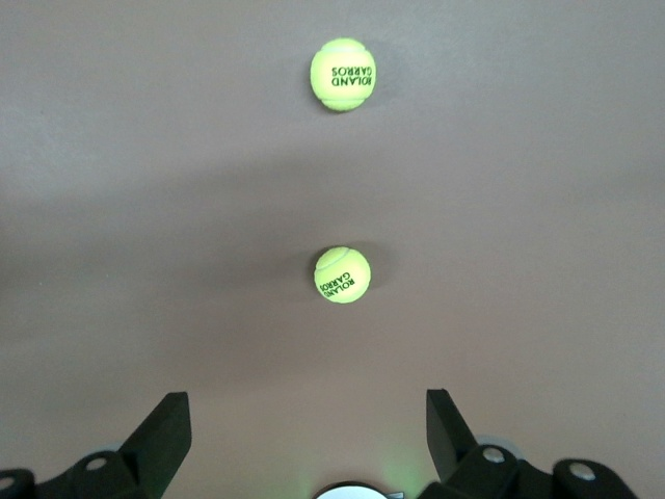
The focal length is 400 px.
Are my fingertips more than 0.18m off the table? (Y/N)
Y

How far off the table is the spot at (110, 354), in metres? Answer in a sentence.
Relative to the table, the height of the spot at (110, 354) is 0.000m.

